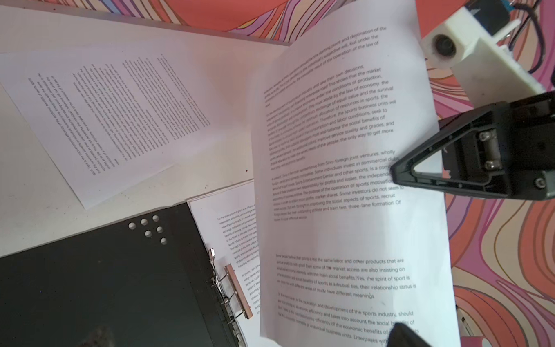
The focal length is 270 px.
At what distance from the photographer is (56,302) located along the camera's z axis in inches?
9.69

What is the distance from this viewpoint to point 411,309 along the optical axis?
0.233 meters

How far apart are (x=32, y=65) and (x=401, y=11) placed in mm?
433

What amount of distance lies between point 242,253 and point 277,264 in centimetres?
11.9

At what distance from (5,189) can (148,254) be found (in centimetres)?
16.0

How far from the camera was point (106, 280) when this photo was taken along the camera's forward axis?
0.921ft

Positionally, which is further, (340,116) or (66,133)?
(66,133)

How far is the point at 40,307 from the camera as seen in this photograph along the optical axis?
23.7 cm

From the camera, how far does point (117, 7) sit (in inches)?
18.37

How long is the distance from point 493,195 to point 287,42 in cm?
69.5

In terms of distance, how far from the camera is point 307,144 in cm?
28.2

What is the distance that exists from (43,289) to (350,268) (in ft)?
0.972

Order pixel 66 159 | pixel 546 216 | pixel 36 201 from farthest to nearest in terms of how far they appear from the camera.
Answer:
pixel 546 216
pixel 66 159
pixel 36 201

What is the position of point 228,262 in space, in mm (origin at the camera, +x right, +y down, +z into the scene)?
(-71, 119, 383)

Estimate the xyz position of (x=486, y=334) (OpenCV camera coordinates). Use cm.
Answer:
(49.1, 35.8, 69.2)

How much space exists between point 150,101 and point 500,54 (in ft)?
1.362

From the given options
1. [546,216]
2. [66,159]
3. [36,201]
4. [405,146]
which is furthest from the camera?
[546,216]

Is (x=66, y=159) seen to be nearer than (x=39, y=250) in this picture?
No

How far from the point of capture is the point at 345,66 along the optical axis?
0.883ft

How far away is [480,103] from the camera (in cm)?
26.7

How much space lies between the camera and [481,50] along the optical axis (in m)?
0.243

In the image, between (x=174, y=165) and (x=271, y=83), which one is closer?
(x=271, y=83)

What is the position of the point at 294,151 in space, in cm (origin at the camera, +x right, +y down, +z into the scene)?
(1.6, -2.1, 29.3)
